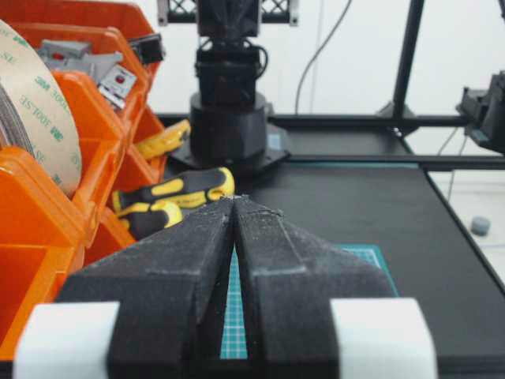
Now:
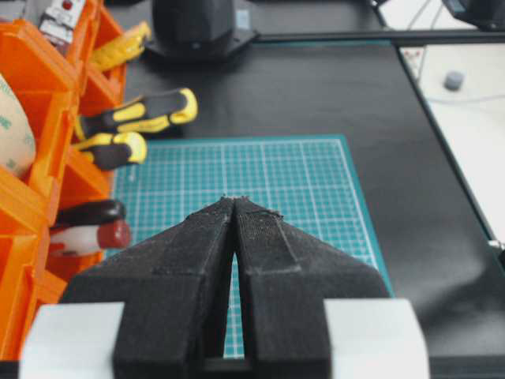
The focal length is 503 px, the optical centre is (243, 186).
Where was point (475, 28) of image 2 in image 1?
[500, 155]
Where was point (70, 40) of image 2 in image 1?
[121, 106]
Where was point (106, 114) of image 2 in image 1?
[144, 189]
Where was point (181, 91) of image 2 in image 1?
[220, 169]
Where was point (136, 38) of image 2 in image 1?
[177, 132]
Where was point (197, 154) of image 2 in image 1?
hidden
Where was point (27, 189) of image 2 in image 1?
[69, 203]
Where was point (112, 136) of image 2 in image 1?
[150, 205]
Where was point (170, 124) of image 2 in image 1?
[207, 200]
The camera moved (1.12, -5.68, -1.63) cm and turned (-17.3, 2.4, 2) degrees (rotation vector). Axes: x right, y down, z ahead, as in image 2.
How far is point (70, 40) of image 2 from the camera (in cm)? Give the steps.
In image 1: (121, 106)
Lens distortion: small
Corrected for the turn = (121, 106) rotated by (17.3, -2.4, -2) degrees = (79, -60)
Shift in y = -60 - 40 = -100 px
Pixels from centre = -60 - 186 = -246 px
Depth = (focal length × move down - pixels from centre × move ahead) / shift = (503 × (-5.68) - (-246) × (-1.63)) / (-100) = (-2857.04 - 400.98) / (-100) = -3258.02 / (-100) = 32.6 cm
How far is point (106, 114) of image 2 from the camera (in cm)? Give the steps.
In image 1: (144, 189)
Lens distortion: small
Corrected for the turn = (144, 189) rotated by (17.3, -2.4, -2) degrees = (114, 36)
Shift in y = 36 - 114 = -78 px
Pixels from centre = 36 - 186 = -150 px
Depth = (focal length × move down - pixels from centre × move ahead) / shift = (503 × (-5.68) - (-150) × (-1.63)) / (-78) = (-2857.04 - 244.5) / (-78) = -3101.54 / (-78) = 39.8 cm
